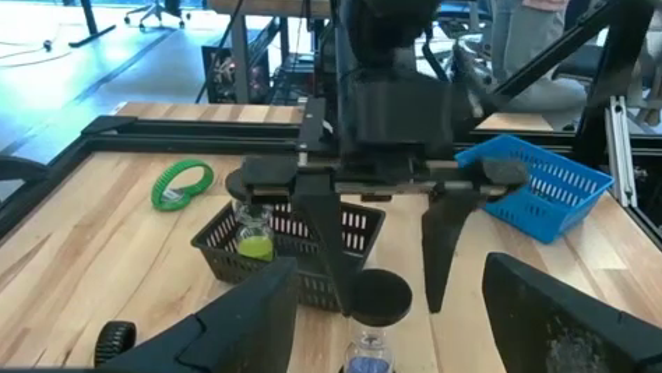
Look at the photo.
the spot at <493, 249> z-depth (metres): 0.49
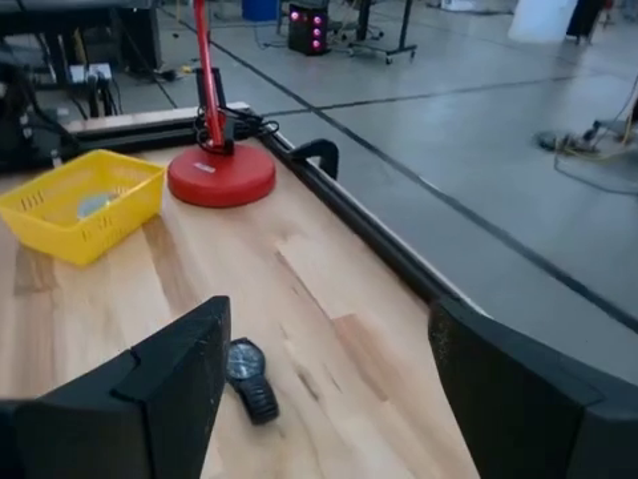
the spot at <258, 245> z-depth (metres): 0.48
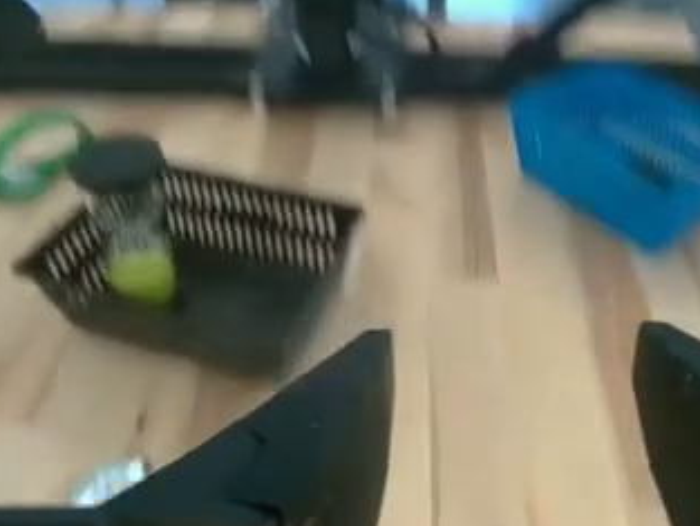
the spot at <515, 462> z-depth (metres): 0.35
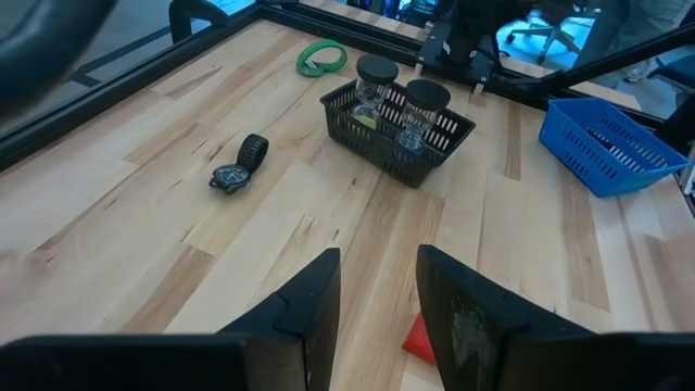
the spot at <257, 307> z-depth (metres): 0.07
